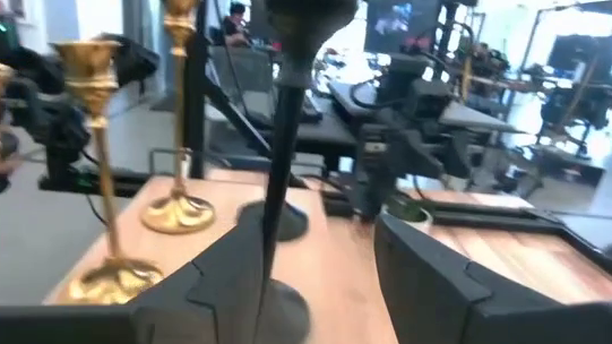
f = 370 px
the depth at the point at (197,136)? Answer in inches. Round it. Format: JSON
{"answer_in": 25}

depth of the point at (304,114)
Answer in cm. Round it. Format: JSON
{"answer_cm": 110}

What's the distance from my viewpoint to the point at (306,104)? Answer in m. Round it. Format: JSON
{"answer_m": 1.18}

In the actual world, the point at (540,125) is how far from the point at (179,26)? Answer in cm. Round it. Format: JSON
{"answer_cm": 508}

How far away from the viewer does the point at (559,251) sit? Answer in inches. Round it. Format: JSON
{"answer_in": 28}

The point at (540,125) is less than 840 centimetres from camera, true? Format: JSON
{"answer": true}

